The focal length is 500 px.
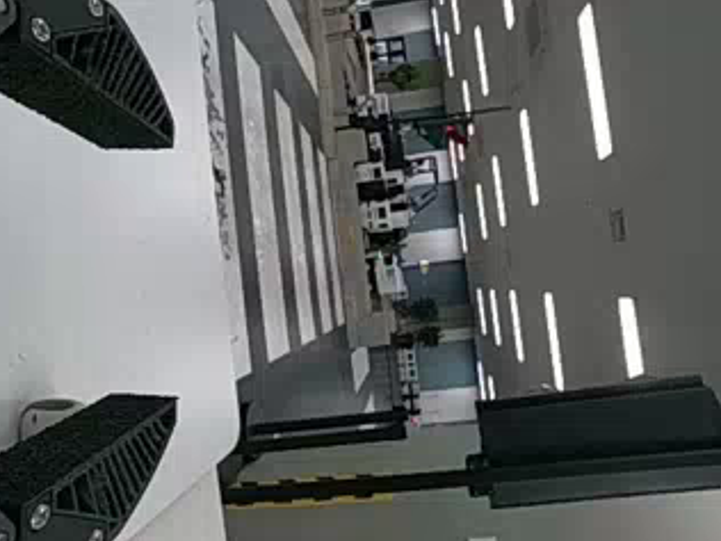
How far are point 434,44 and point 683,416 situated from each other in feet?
40.207

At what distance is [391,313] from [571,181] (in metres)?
4.518

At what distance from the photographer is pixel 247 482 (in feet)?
7.994

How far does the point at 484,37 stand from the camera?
8.377m

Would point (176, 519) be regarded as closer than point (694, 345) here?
Yes

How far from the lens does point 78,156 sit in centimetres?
42.4

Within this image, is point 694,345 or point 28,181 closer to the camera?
point 28,181

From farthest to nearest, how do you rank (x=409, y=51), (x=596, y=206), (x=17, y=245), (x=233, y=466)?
1. (x=409, y=51)
2. (x=596, y=206)
3. (x=233, y=466)
4. (x=17, y=245)

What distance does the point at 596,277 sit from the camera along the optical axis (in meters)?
4.673

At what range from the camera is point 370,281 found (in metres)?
9.576

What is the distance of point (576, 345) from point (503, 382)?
209.40 inches

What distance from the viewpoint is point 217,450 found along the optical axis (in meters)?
0.629

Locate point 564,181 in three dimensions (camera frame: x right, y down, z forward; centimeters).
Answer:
(216.2, -94.5, 526.2)

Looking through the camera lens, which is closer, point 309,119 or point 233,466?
point 233,466

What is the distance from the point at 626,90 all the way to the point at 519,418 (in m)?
3.068

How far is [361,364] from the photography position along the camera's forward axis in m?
7.631

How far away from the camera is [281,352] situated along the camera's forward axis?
11.667ft

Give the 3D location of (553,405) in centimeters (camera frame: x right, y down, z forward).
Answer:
(61.5, 43.1, 158.7)

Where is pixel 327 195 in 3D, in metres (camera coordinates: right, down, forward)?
(-0.429, -0.972, 6.398)

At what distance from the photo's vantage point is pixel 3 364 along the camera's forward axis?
0.322m

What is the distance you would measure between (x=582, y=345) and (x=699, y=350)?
2.229 m

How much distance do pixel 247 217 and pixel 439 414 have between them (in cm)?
1200.4

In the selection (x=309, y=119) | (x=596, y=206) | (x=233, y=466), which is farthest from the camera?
(x=309, y=119)
